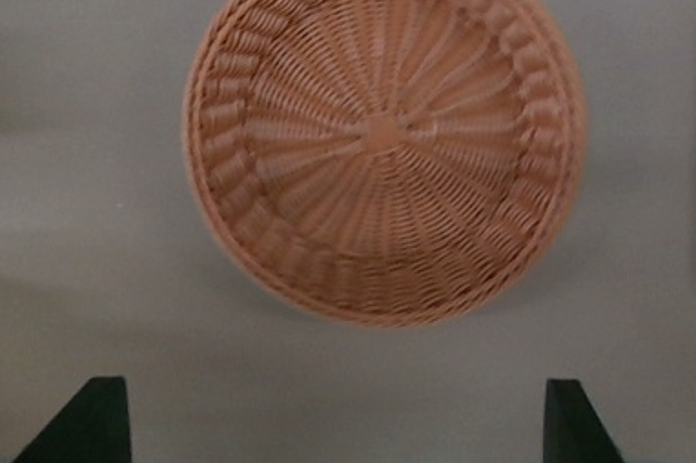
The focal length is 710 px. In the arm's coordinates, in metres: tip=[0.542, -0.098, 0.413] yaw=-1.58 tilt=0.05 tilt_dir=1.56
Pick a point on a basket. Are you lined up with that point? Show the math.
Basket: at (383, 106)
Spot straight below the gripper: (400, 144)
Error right in the image: about -0.013 m
Error up in the image: about 0.031 m
Image right, in the arm's axes = (cos(yaw), sin(yaw)) = (cos(-1.58), sin(-1.58)) = (-0.009, -1.000)
Image up, in the arm's axes = (-sin(yaw), cos(yaw)) = (1.000, -0.009)
Move = error right * image right + error up * image up = -0.013 * (-0.009, -1.000) + 0.031 * (1.000, -0.009) = (0.031, 0.013) m
Goal = tip + move = (0.542, -0.098) + (0.031, 0.013) = (0.573, -0.085) m
Length of the move = sqrt(0.031^2 + 0.013^2) = 0.034 m
Lined up (within 0.02 m)? 0.034 >= 0.02, so no
